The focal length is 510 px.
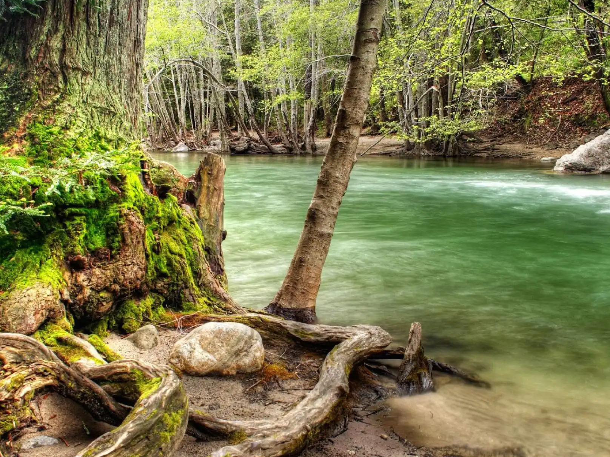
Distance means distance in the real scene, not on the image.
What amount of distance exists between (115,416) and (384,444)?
5.24ft

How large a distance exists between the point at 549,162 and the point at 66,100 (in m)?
23.2

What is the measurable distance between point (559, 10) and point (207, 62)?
78.0 feet

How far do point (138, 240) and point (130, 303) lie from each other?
1.65 feet

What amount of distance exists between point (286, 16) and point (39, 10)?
1112 inches

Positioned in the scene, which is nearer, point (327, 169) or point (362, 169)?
point (327, 169)

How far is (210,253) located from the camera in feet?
16.3

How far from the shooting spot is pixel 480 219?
1200 cm

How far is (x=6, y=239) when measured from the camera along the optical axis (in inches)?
121

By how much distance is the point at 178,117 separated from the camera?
48.2 metres

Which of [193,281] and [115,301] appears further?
[193,281]

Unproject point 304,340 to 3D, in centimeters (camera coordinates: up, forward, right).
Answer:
(-91, 409, -1)

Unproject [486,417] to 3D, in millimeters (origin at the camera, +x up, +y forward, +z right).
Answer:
(-1343, 3603, 1291)

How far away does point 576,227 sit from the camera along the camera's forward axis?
1095 centimetres

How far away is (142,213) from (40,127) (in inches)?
37.1

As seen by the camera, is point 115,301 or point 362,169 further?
point 362,169

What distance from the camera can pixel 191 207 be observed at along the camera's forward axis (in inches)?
190

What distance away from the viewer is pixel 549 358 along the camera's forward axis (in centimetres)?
469

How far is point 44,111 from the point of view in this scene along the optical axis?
11.6ft

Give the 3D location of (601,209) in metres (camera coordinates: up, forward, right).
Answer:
(0.47, 12.62, 7.30)

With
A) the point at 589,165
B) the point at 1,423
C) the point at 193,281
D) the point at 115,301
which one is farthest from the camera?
the point at 589,165

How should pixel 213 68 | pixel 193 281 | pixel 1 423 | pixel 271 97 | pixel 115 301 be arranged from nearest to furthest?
1. pixel 1 423
2. pixel 115 301
3. pixel 193 281
4. pixel 213 68
5. pixel 271 97

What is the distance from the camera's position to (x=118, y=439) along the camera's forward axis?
210cm
